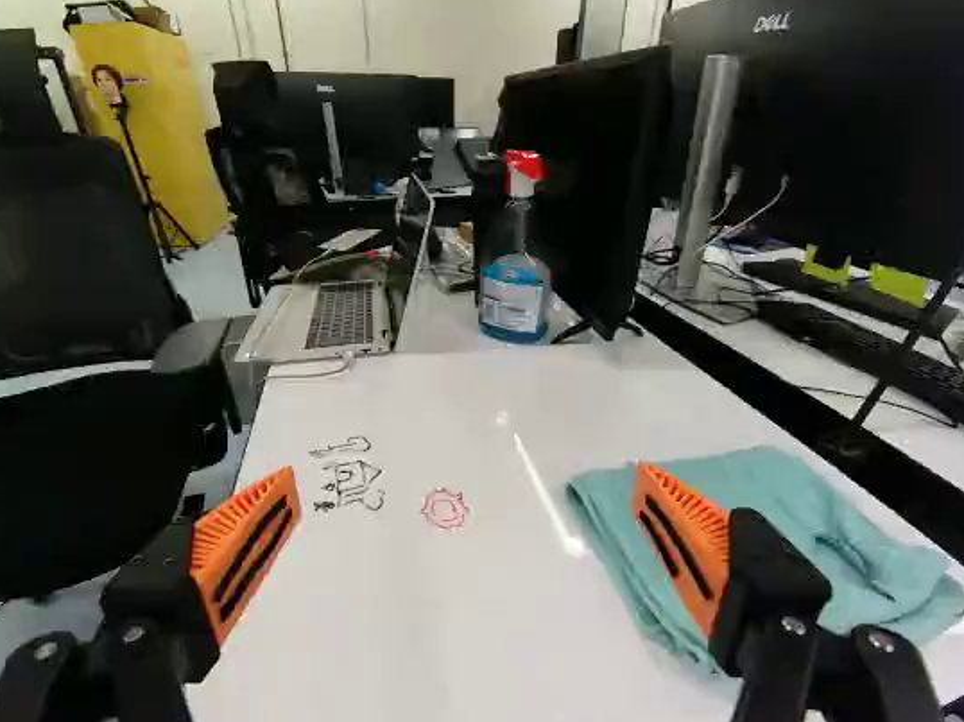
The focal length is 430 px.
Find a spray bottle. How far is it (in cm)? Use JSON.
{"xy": [513, 278], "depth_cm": 63.0}
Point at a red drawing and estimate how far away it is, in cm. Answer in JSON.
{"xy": [445, 507], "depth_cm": 39.3}
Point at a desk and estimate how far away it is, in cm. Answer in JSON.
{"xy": [416, 653], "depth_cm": 28.5}
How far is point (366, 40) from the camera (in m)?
4.708
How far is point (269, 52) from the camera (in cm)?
451.9
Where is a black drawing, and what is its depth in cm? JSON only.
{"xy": [353, 482], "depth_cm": 41.8}
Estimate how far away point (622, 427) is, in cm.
49.8
